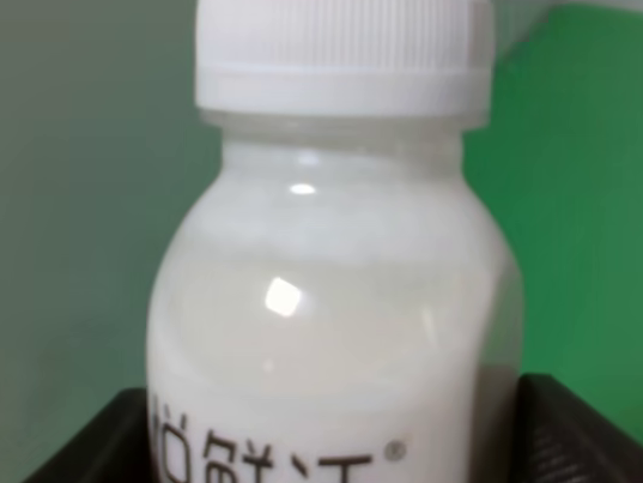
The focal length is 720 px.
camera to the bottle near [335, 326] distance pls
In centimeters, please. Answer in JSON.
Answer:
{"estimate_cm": 8.8}
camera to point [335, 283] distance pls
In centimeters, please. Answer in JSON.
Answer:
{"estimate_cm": 8.9}
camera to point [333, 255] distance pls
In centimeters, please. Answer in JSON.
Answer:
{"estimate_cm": 9.0}
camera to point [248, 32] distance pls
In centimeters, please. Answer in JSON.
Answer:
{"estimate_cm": 8.9}
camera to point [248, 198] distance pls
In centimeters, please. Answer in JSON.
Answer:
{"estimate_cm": 9.6}
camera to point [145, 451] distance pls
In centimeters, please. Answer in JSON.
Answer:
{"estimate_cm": 10.0}
